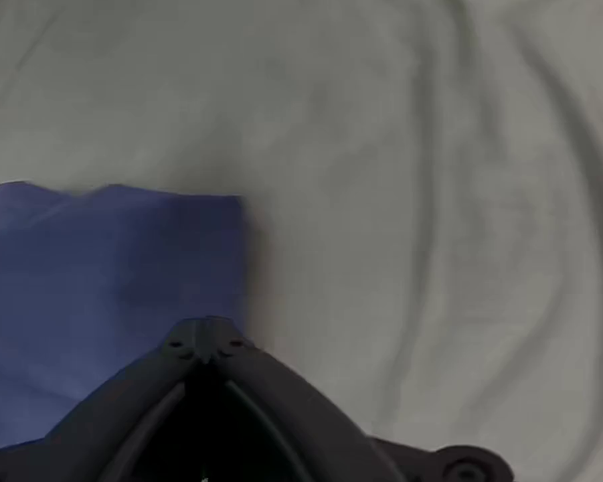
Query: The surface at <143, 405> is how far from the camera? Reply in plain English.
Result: Along the camera's viewing axis, the surface at <143, 405> is 6.6 centimeters out.
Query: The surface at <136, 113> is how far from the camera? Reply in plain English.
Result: Along the camera's viewing axis, the surface at <136, 113> is 29.4 centimeters out.
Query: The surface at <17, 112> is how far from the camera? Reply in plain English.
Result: Along the camera's viewing axis, the surface at <17, 112> is 31.9 centimeters out.
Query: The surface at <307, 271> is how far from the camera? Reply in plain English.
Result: Along the camera's viewing axis, the surface at <307, 271> is 22.7 centimeters out.
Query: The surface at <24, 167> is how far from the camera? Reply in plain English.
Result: Along the camera's viewing axis, the surface at <24, 167> is 28.6 centimeters out.
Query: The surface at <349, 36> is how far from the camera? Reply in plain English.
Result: Along the camera's viewing axis, the surface at <349, 36> is 29.7 centimeters out.
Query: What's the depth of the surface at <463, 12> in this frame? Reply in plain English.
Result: Relative to the camera, the surface at <463, 12> sits at a depth of 29.3 centimeters.
